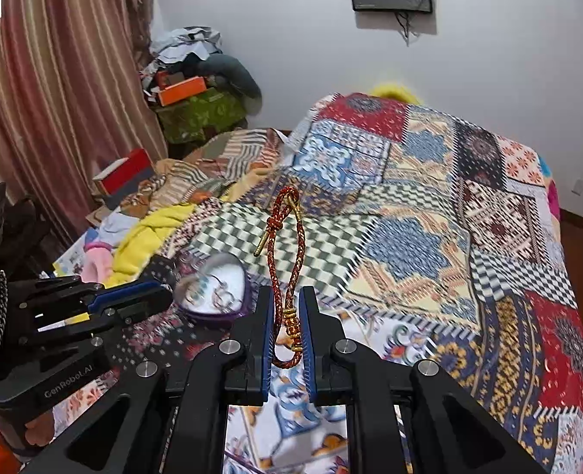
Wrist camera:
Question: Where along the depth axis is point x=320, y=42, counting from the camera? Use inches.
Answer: around 46.4 inches

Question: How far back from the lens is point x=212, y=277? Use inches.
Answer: around 13.4 inches

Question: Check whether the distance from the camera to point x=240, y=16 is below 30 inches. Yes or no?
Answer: no

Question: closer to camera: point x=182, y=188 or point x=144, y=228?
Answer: point x=144, y=228

